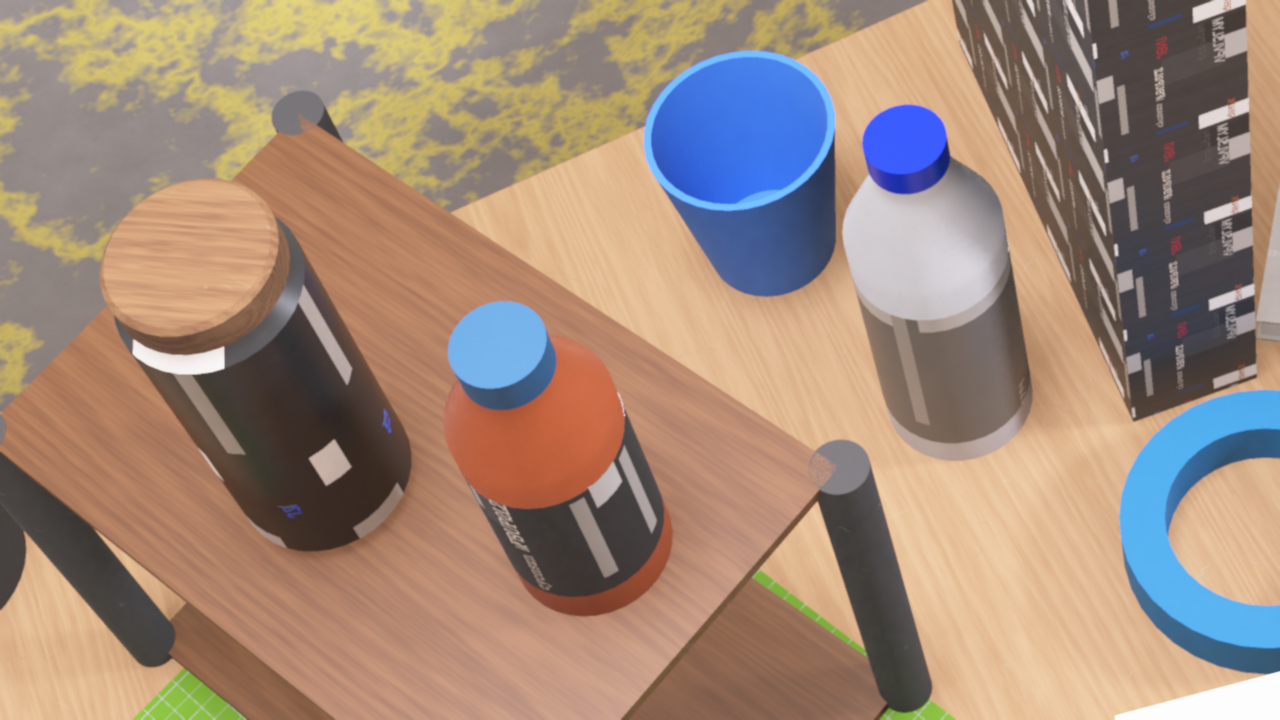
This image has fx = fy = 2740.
Q1. Depth of the jar located at [256, 363] from the viewer? A rough figure will do. Answer in a sentence.
A1. The camera is 832mm from the jar located at [256, 363].

Q2. does the camera sit more than 2000mm from the bottle located at [936, 291]
Reply YES or NO.
A2. NO

Q3. Camera distance of the cup located at [745, 156]? A rough figure will do. Tell me briefly.
A3. Estimated at 1175mm.

